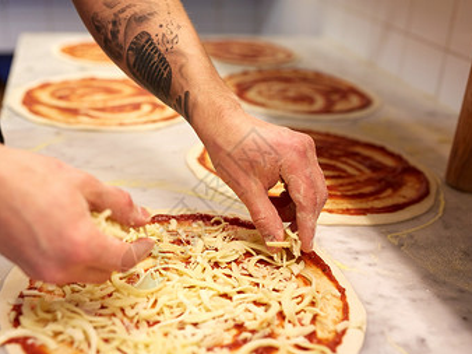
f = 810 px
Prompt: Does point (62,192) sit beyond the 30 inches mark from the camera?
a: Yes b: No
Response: b

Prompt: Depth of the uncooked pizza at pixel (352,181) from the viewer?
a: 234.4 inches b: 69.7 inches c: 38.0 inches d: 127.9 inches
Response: c

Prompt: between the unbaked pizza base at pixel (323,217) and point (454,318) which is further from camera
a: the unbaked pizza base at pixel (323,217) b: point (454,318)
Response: a

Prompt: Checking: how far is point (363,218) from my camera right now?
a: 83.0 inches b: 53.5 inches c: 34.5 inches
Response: c

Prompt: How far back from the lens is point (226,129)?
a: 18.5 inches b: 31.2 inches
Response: b

